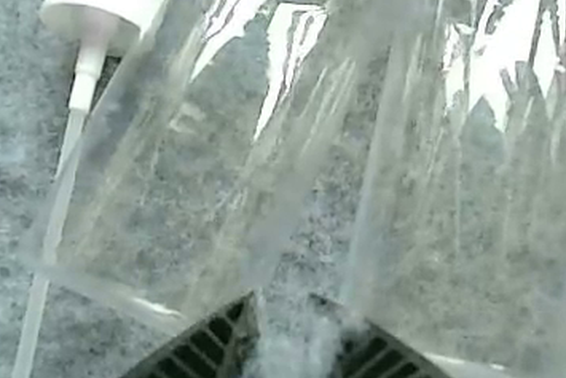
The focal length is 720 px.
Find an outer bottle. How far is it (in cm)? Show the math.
Position in the image: (211, 129)
Edge pixels: (159, 25), (345, 111)
Size in pixels = sqrt((345 - 159)^2 + (111 - 25)^2) = 205 px
Actual size ≈ 4.5 cm
Distance = focal length * actual size / size in pixels = 720 * 4.5 / 205 = 15.8 cm
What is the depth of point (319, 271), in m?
0.150
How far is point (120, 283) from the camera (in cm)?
14.8
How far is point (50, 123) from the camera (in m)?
0.156
